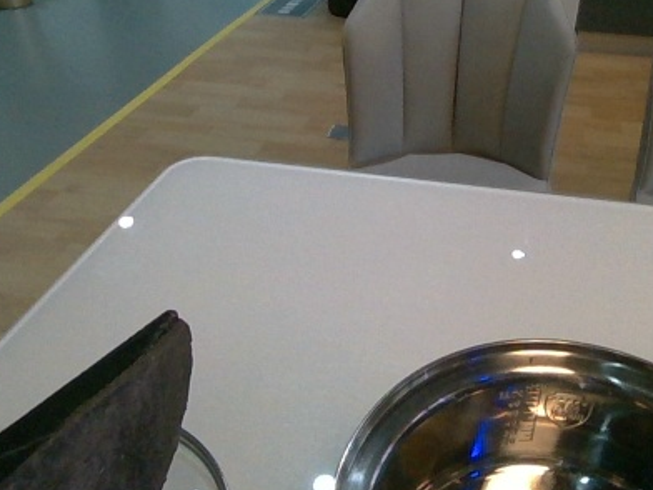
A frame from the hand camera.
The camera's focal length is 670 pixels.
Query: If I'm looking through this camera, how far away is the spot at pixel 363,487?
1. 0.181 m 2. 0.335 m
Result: 2. 0.335 m
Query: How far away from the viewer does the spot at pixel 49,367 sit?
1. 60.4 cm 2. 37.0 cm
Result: 1. 60.4 cm
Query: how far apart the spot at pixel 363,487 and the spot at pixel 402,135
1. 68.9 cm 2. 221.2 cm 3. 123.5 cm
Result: 3. 123.5 cm
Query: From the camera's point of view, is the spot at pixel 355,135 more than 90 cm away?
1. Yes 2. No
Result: 1. Yes
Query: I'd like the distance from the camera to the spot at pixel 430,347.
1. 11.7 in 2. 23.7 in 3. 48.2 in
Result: 2. 23.7 in
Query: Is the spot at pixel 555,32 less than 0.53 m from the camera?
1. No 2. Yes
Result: 1. No
